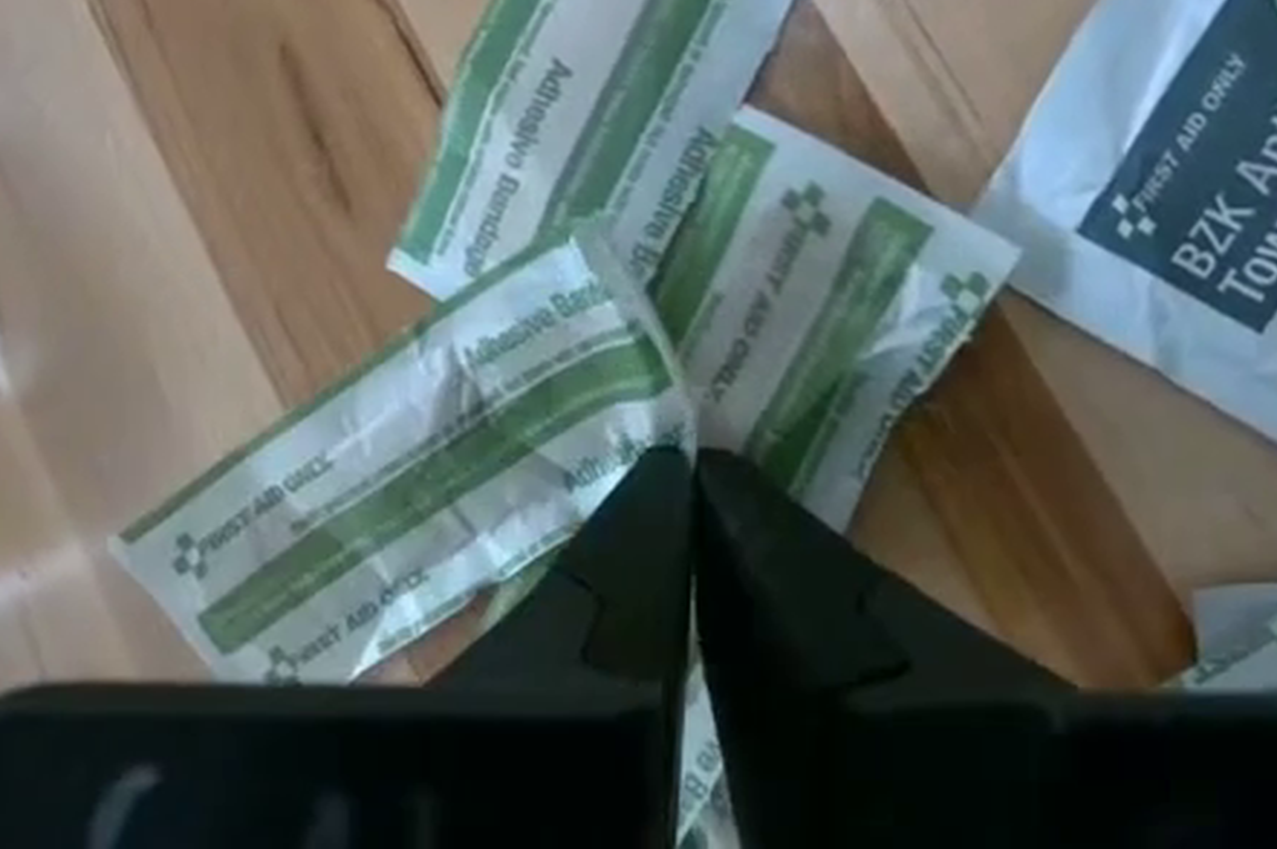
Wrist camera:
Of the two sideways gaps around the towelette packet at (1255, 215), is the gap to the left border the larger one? yes
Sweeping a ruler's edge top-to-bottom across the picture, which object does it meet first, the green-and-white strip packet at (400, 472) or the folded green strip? the folded green strip
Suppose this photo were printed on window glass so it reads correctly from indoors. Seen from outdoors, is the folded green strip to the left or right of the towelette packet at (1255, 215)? right
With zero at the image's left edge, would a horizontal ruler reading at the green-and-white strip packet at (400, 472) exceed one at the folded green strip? no
